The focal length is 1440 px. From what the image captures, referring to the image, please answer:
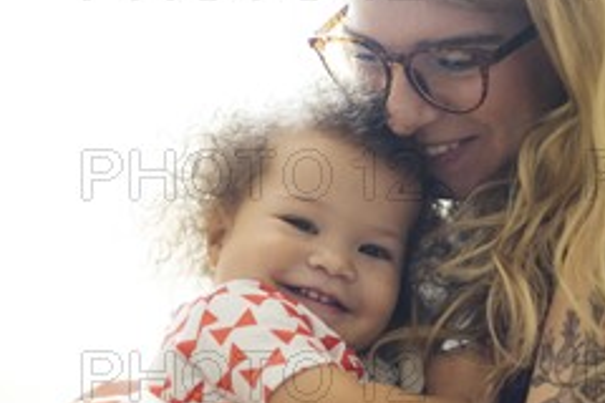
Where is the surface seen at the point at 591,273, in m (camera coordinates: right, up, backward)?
(0.22, -0.05, -1.08)

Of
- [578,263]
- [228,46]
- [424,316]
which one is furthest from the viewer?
[228,46]

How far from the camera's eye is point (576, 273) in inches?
42.8

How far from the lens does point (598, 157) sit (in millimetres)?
1126

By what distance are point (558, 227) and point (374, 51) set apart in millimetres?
232

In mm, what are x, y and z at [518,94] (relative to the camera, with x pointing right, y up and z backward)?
(186, 92, -1238)

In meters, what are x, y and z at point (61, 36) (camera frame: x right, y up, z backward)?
(-0.38, 0.26, -2.29)

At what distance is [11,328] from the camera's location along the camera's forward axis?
7.59 feet

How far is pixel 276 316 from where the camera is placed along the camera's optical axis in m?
1.20

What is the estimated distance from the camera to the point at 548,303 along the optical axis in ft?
3.82

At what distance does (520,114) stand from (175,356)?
1.19 feet

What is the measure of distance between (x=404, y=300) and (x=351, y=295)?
73mm

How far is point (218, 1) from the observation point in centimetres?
230

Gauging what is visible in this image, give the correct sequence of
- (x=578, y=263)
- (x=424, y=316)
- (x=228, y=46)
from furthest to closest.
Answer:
(x=228, y=46) > (x=424, y=316) > (x=578, y=263)

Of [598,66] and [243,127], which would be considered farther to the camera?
[243,127]

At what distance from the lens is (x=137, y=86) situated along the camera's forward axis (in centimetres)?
229

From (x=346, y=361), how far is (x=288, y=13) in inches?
46.1

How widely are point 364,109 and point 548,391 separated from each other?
1.22ft

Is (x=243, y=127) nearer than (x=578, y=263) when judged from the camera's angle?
No

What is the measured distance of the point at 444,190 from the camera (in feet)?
4.37

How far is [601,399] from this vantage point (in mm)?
1037

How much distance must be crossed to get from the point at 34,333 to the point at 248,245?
3.58 ft
